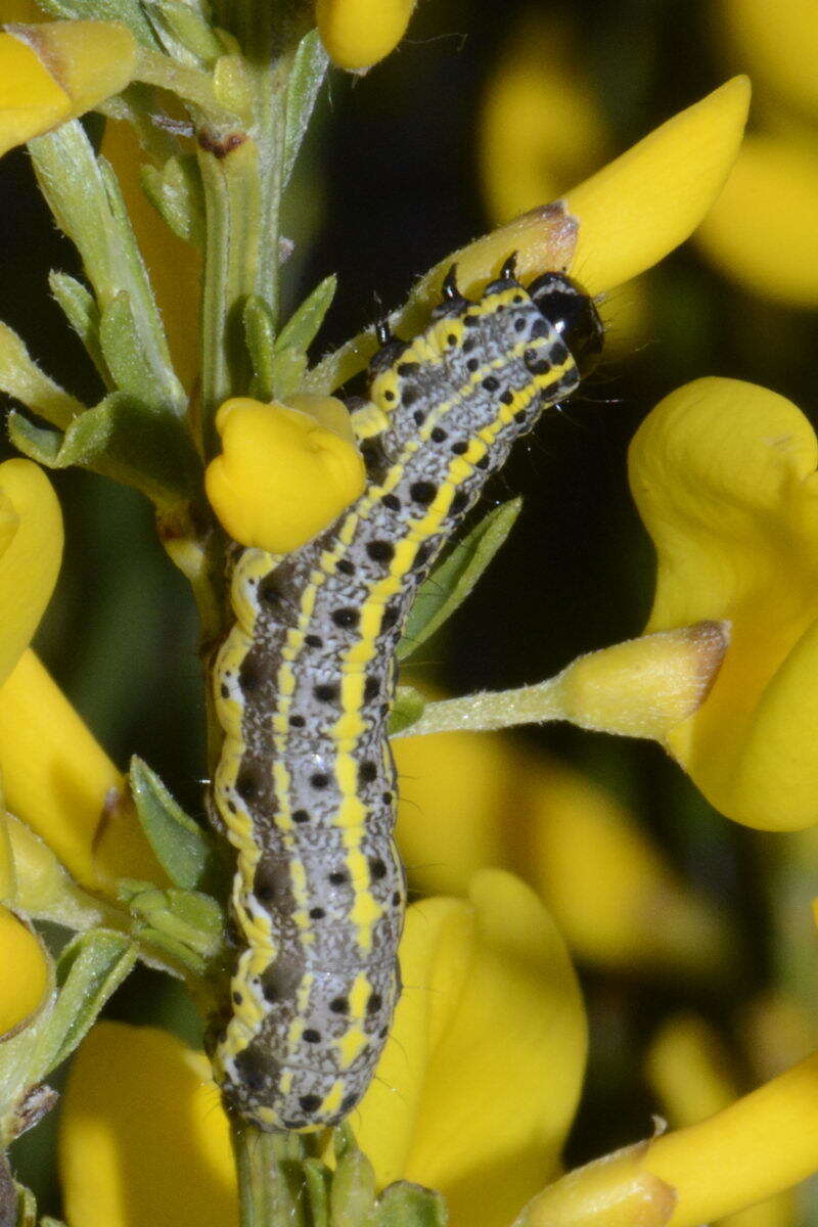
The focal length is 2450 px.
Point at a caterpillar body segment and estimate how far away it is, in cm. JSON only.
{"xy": [348, 695], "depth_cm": 8.2}
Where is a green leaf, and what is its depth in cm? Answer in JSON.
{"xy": [106, 247], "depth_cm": 7.6}
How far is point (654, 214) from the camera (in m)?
0.076
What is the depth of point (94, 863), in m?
0.085
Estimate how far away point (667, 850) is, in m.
0.121
